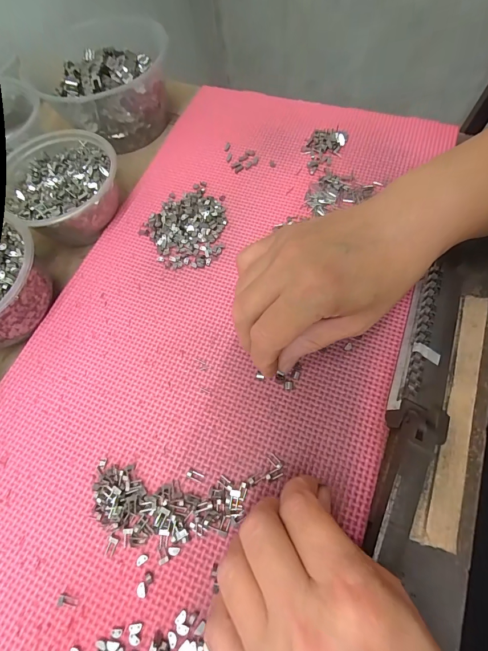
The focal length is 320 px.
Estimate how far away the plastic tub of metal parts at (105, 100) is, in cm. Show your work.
Edges: (21, 75), (165, 75)
True size ≈ 15.0 cm
Size in pixels = 165 - 21 = 144 px
Distance = focal length * true size / size in pixels = 320 * 15.0 / 144 = 33.3 cm
